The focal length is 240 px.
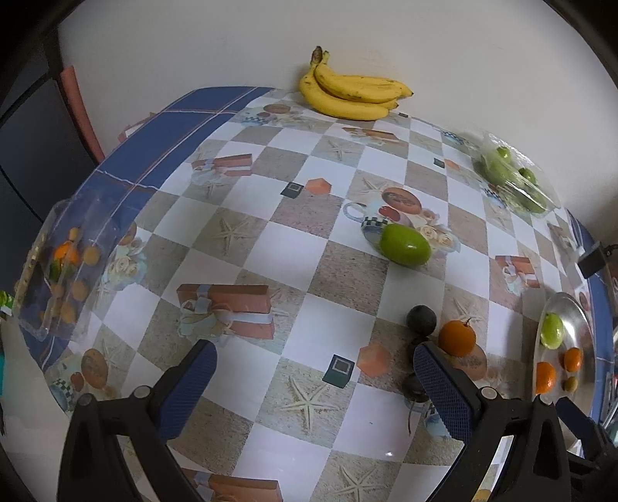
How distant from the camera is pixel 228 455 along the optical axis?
0.144 m

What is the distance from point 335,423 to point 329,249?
0.534ft

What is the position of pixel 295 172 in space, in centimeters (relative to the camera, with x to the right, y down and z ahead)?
(-2.3, -12.7, 28.5)

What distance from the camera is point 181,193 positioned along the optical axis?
0.266 metres

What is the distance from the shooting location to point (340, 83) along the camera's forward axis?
0.318 meters

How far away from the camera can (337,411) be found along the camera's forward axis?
169mm

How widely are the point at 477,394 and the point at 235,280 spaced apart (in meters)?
0.207

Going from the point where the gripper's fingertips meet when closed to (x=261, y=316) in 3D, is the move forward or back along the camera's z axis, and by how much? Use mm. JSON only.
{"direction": "forward", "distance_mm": 72}

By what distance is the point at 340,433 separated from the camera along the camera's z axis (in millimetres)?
160

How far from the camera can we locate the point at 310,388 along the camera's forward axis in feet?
0.581

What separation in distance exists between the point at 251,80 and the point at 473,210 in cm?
55.7

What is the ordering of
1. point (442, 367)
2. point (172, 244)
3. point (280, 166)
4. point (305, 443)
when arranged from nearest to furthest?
point (442, 367), point (305, 443), point (172, 244), point (280, 166)

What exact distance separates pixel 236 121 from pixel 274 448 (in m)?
0.468

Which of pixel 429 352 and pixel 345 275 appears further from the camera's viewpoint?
pixel 345 275

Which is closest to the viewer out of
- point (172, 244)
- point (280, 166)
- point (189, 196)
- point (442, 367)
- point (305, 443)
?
point (442, 367)

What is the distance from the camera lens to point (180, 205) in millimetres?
256

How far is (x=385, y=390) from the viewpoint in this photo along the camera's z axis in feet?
0.582

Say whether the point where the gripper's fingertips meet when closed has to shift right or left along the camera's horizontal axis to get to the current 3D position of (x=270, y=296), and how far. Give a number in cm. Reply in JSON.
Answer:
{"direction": "left", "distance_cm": 3.8}

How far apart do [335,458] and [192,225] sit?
0.275 meters

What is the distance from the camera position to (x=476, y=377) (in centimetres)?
18.1

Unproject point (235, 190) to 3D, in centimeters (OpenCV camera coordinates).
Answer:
(-9.5, -9.9, 26.7)

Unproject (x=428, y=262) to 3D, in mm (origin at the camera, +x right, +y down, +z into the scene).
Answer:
(125, -10, 236)

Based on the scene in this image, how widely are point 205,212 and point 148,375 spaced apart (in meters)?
0.188

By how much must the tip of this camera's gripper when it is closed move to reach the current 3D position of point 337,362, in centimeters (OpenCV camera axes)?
(2.1, 4.1, 5.7)

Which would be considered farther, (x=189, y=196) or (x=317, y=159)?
(x=317, y=159)

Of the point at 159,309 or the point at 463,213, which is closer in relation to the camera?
the point at 159,309

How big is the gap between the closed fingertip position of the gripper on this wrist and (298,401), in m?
0.082
